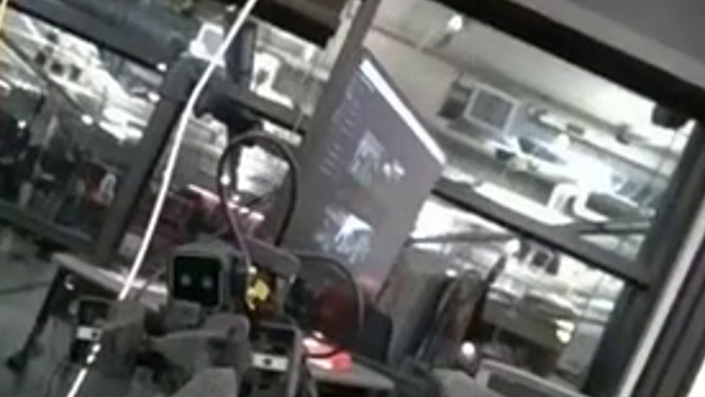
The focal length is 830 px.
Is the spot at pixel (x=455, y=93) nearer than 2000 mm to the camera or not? No
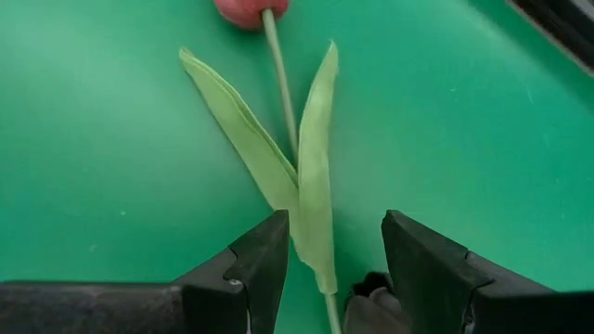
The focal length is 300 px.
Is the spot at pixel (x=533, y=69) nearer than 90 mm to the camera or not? No
